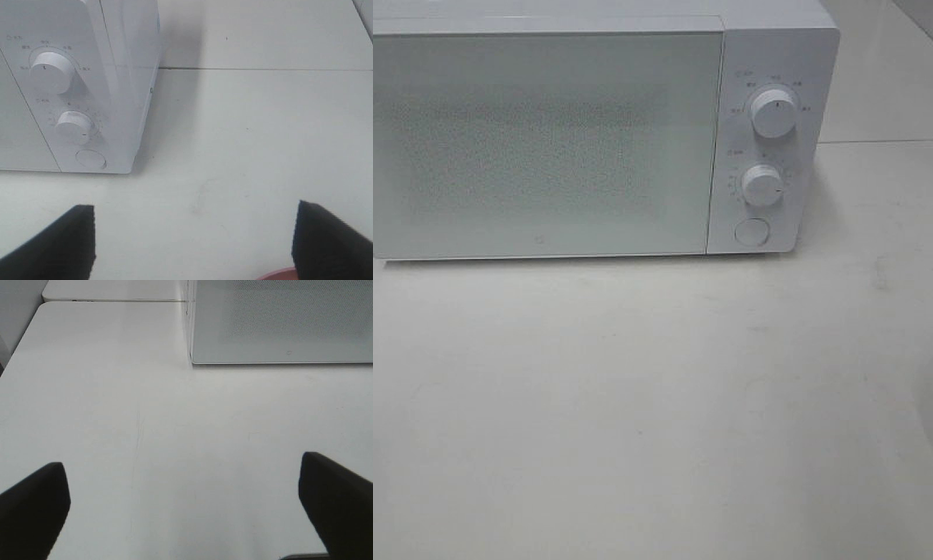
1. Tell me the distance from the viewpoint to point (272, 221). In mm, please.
429
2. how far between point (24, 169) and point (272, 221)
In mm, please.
328
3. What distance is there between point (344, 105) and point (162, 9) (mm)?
441
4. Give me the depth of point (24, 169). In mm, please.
480
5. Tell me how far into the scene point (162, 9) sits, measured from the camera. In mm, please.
784
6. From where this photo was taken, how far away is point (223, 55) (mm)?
661
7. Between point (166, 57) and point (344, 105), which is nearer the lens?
point (344, 105)
